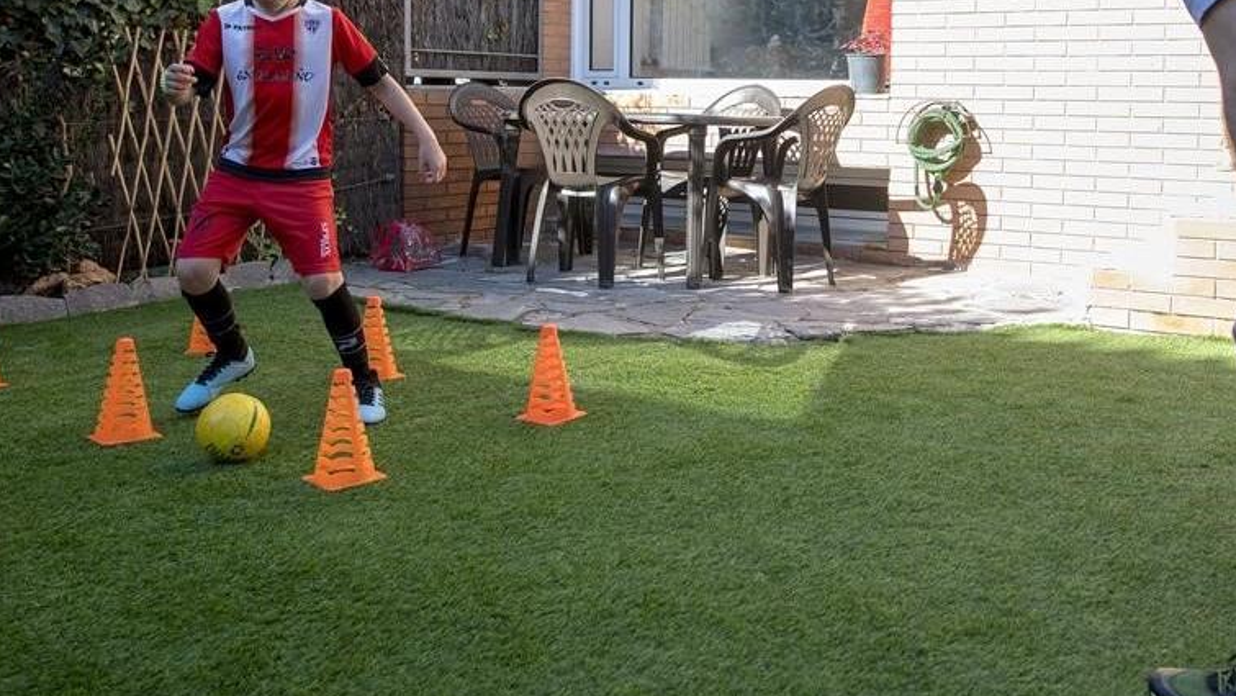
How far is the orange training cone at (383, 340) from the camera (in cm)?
463.7
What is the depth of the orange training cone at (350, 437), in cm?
333.6
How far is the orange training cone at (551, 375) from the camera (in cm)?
402.0
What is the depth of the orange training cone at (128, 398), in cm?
379.7
